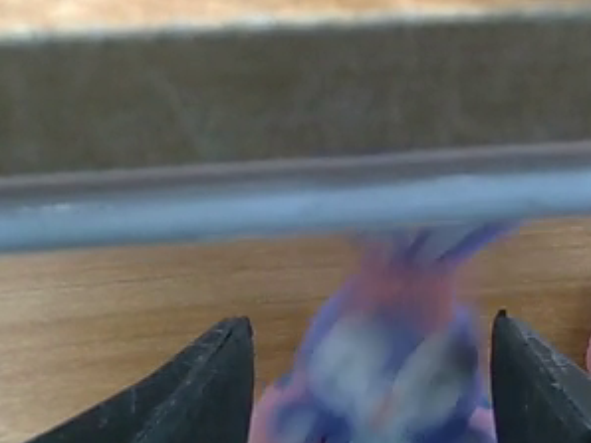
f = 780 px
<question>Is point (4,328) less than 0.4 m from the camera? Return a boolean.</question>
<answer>true</answer>
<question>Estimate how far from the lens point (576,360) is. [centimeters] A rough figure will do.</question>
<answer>Estimated at 19 cm.</answer>
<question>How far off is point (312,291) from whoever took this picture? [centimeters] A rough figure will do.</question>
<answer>About 21 cm from the camera.</answer>
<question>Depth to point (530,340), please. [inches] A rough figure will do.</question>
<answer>Roughly 5 in.</answer>
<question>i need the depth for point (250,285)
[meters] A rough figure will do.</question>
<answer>Maybe 0.21 m.</answer>
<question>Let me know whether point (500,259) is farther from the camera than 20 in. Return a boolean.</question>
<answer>false</answer>
